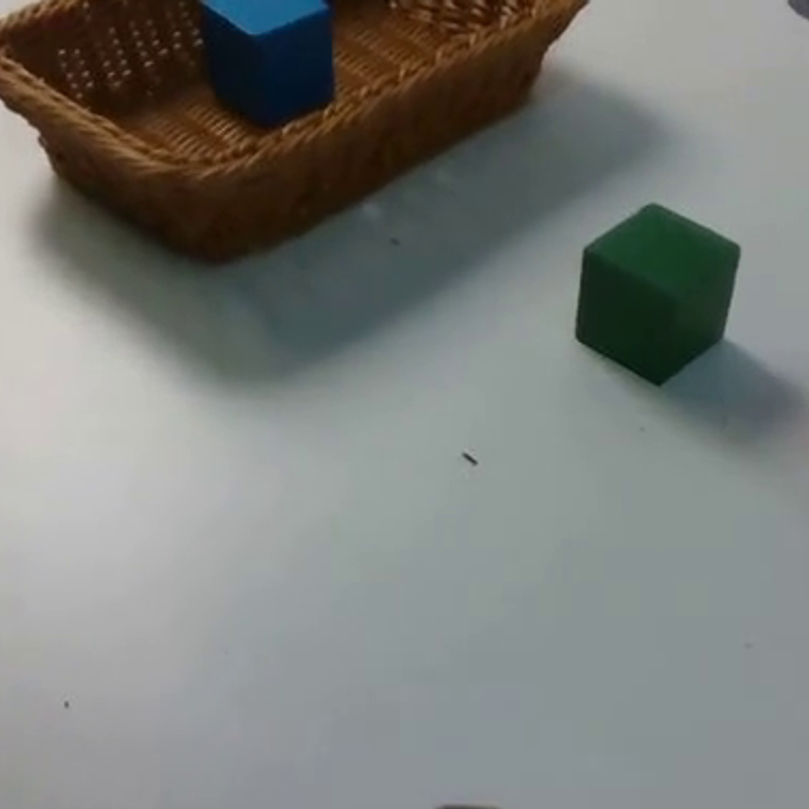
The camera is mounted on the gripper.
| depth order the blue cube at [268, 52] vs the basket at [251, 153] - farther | the blue cube |
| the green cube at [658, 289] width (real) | 0.07 m |
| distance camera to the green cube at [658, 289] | 0.55 m |
